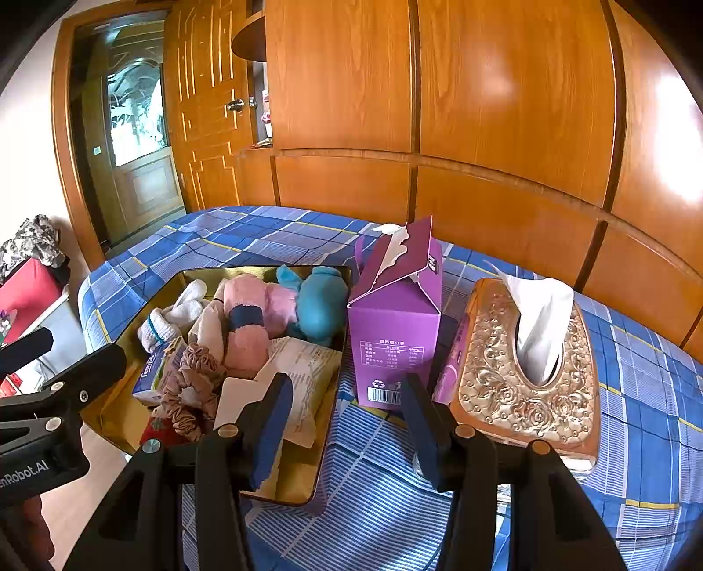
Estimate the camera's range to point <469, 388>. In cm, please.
13.8 cm
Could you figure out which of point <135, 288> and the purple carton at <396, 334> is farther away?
Point <135, 288>
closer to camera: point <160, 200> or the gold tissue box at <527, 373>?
The gold tissue box at <527, 373>
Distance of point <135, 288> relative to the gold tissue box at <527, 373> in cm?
61.0 cm
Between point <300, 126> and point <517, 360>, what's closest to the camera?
Point <517, 360>
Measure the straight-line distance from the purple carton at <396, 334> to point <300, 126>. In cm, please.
58.7 cm
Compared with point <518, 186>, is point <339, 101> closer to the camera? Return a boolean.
False
